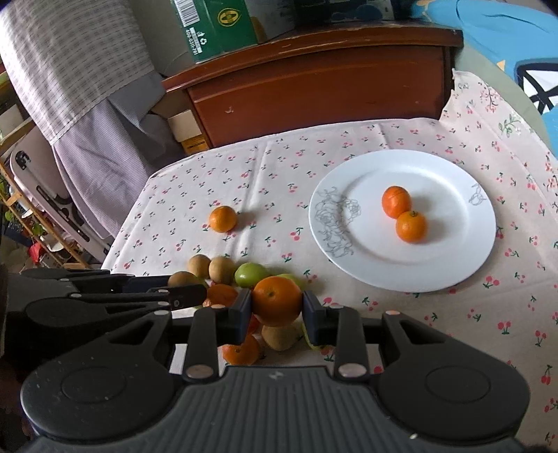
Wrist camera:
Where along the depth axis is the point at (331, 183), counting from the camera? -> The point at (331, 183) sits about 29.7 cm away.
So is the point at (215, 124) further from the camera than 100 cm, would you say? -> No
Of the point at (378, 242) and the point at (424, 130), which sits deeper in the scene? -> The point at (424, 130) is the farther one.
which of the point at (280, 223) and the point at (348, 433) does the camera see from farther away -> The point at (280, 223) is the more distant one.
